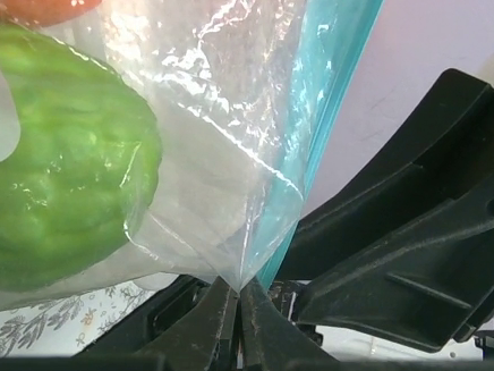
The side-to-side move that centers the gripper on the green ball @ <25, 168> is 3.9 cm left.
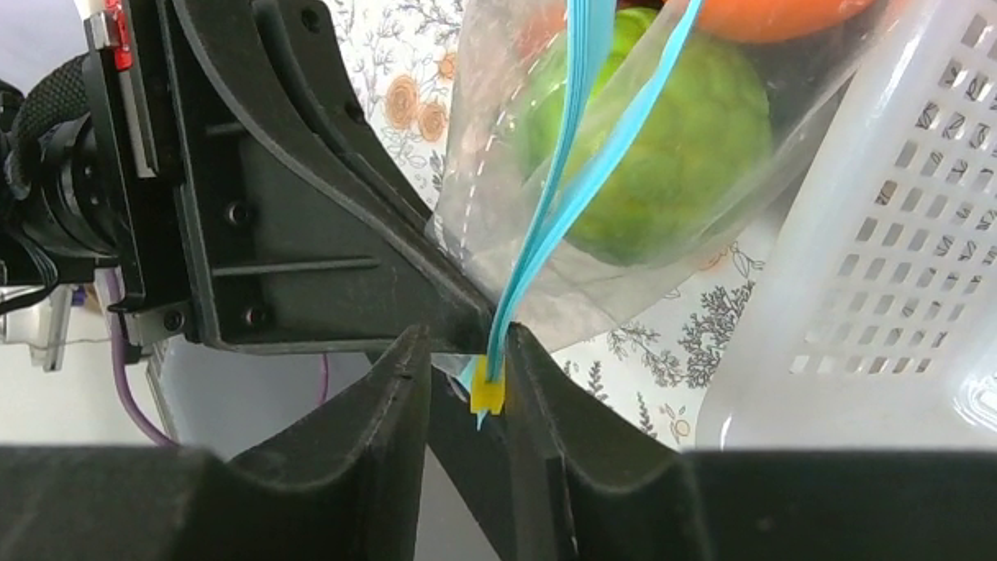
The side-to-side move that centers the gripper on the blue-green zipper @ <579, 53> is 2.0 cm right.
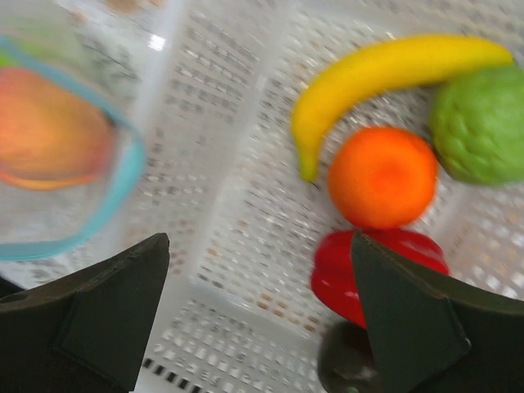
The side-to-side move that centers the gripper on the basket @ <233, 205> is 2.5 cm left.
